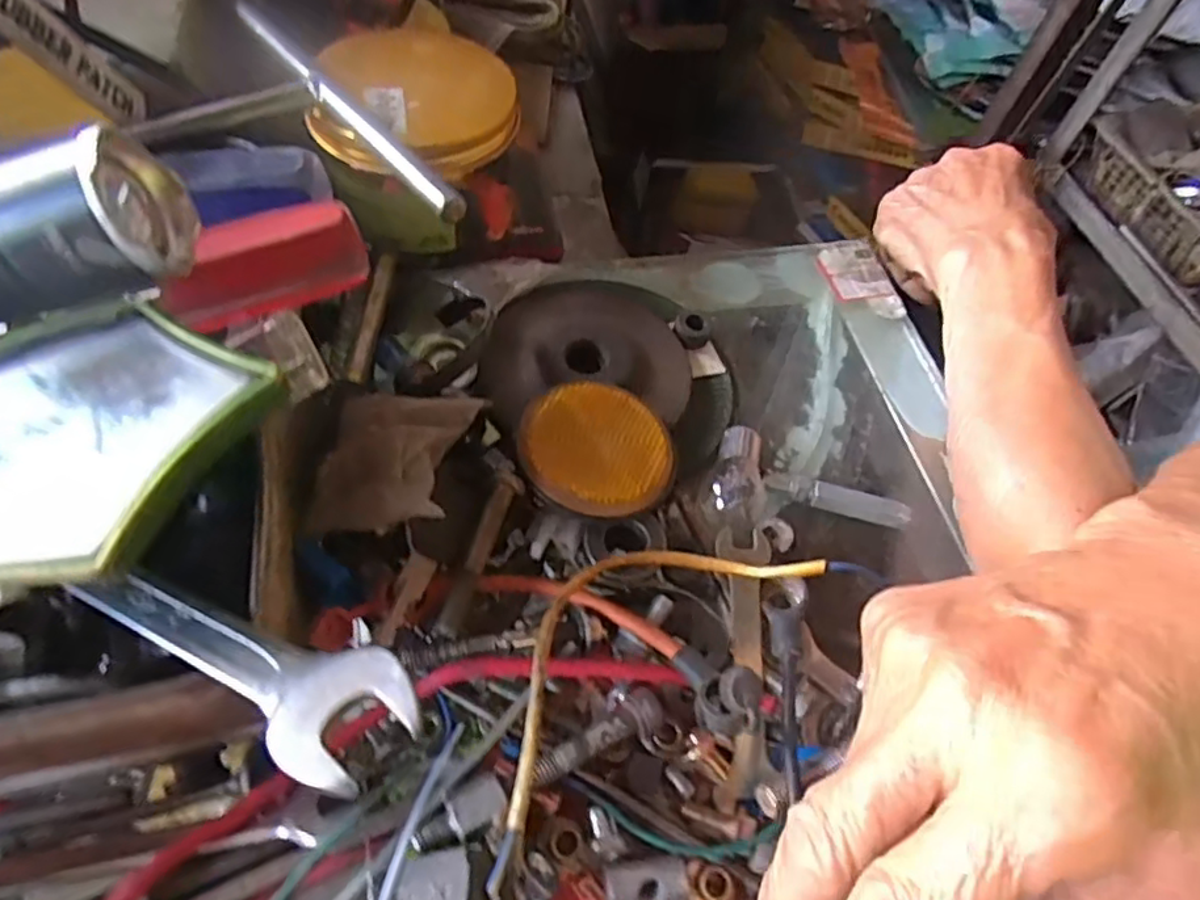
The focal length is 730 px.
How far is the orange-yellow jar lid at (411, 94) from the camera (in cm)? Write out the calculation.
Edge pixels: (304, 114), (520, 114)
Physical span: about 8.7 cm
Span in the image = 520 - 304 = 216 px
Distance from the camera = focal length * physical span / span in the image = 730 * 8.7 / 216 = 29.4 cm
